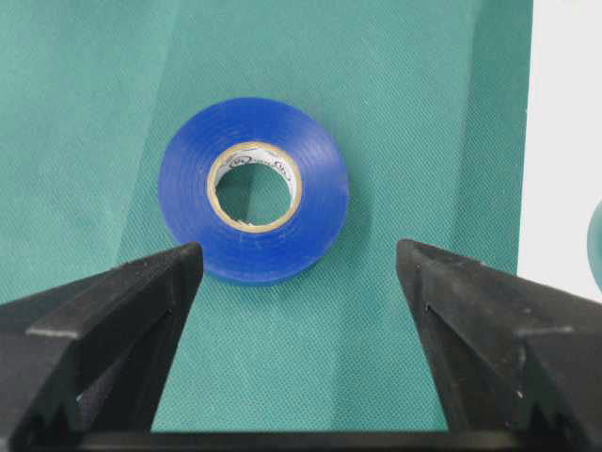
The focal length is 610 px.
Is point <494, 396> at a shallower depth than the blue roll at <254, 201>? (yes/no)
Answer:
Yes.
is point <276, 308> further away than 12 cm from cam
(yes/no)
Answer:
Yes.
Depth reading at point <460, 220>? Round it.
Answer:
26 cm.
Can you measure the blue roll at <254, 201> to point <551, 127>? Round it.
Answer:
14 cm.
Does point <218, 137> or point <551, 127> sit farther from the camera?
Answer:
Point <551, 127>.
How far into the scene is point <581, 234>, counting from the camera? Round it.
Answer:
26 cm.
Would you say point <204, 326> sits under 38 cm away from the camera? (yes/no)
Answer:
Yes.
